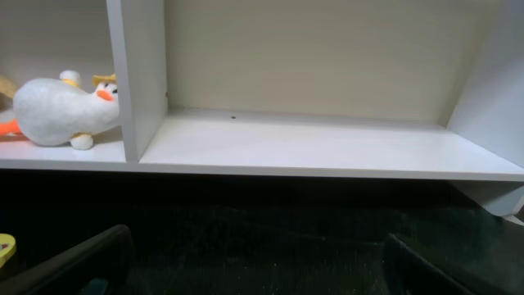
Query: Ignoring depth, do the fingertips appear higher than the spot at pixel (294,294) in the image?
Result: yes
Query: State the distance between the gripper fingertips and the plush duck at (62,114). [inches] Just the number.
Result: 11.5
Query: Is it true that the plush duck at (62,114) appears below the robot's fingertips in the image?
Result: no
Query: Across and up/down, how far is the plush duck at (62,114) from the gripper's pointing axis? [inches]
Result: 8.6 to the left, 1.1 down
